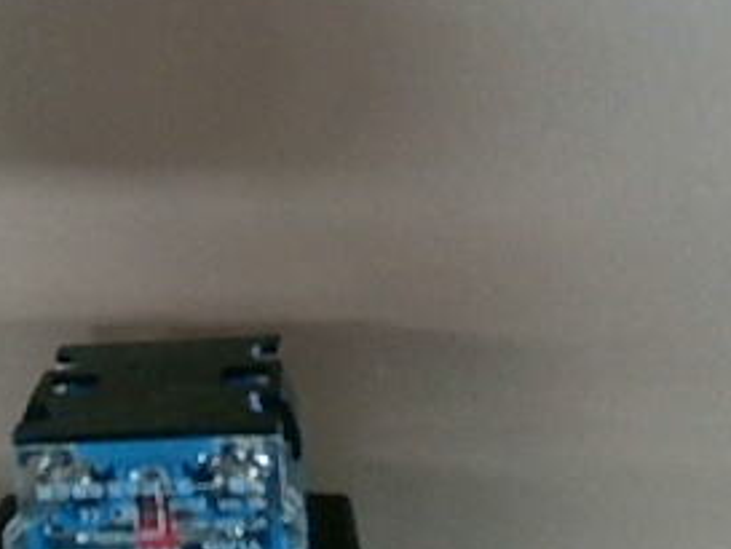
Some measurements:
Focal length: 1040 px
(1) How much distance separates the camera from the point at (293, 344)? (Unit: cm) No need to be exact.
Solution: Looks like 16 cm.
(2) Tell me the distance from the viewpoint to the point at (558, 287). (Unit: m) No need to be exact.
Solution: Around 0.16 m.
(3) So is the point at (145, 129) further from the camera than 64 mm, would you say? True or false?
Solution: true
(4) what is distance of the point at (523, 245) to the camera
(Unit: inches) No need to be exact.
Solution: Around 6 in.
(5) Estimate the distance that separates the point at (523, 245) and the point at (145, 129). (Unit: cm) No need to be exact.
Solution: Roughly 6 cm.
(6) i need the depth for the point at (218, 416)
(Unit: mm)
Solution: The depth is 129 mm.
